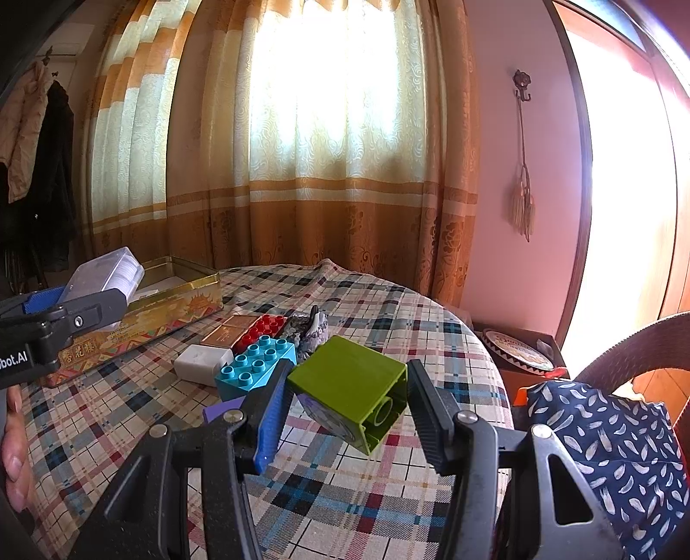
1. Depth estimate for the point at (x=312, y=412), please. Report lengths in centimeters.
Roughly 10.7 cm.
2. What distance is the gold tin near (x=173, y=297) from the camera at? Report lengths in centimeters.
Maybe 26.7 cm.
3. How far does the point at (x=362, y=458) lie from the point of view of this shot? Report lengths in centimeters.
13.7 cm, roughly.
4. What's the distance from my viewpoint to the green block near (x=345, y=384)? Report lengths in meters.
Somewhere near 0.094 m.
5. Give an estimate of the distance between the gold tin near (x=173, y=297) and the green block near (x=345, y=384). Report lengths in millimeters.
I get 272 mm.
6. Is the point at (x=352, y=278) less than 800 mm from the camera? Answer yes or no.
yes
